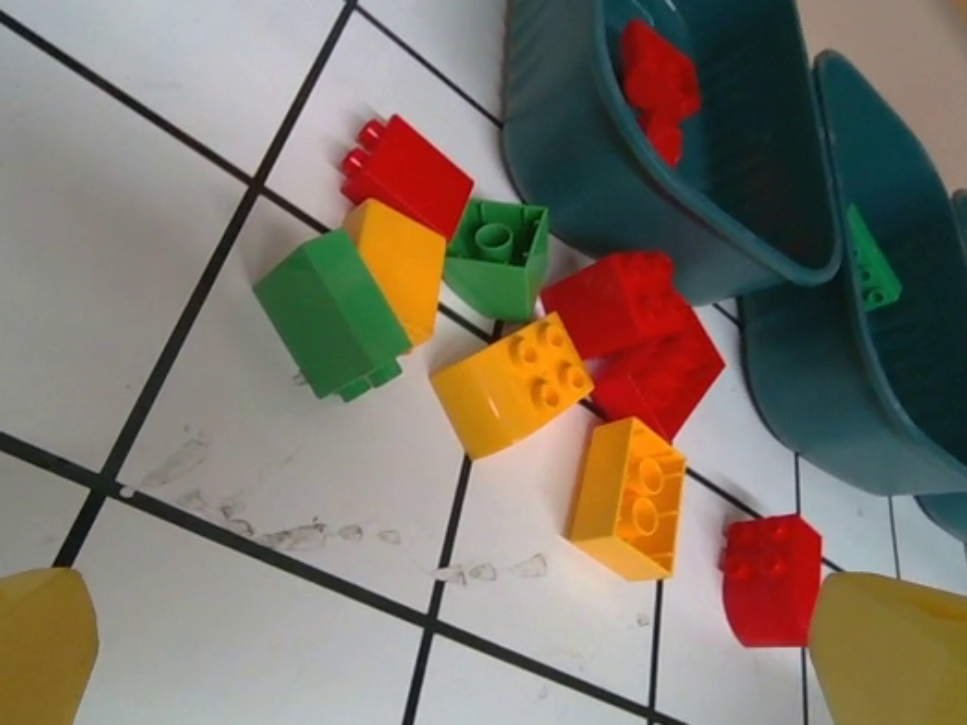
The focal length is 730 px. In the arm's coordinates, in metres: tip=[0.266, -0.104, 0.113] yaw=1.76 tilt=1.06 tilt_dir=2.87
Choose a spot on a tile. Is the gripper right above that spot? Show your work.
Tile: at (21, 294)
Where the gripper would land: (165, 638)
Offset right in the picture ~ -0.047 m
Offset up in the picture ~ 0.074 m
Picture right, in the arm's axes = (cos(yaw), sin(yaw)) = (cos(1.76), sin(1.76)) = (-0.188, 0.982)
Picture up, in the arm's axes = (-sin(yaw), cos(yaw)) = (-0.982, -0.188)
Move = offset right * picture right + offset up * picture up = -0.047 * (-0.188, 0.982) + 0.074 * (-0.982, -0.188) = (-0.064, -0.060) m
New position = tip + move = (0.266, -0.104) + (-0.064, -0.060) = (0.202, -0.164) m
Distance to move = sqrt((-0.064)**2 + (-0.060)**2) = 0.088 m
Lined up (within 0.02 m)? 0.088 >= 0.02, so no
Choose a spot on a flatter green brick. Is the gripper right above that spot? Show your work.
Flatter green brick: at (324, 304)
Where the gripper would land: (165, 638)
Offset right in the picture ~ 0.019 m
Offset up in the picture ~ 0.083 m
Picture right, in the arm's axes = (cos(yaw), sin(yaw)) = (cos(1.76), sin(1.76)) = (-0.188, 0.982)
Picture up, in the arm's axes = (-sin(yaw), cos(yaw)) = (-0.982, -0.188)
Move = offset right * picture right + offset up * picture up = 0.019 * (-0.188, 0.982) + 0.083 * (-0.982, -0.188) = (-0.085, 0.003) m
New position = tip + move = (0.266, -0.104) + (-0.085, 0.003) = (0.181, -0.101) m
Distance to move = sqrt((-0.085)**2 + 0.003**2) = 0.085 m
Lined up (within 0.02 m)? 0.085 >= 0.02, so no
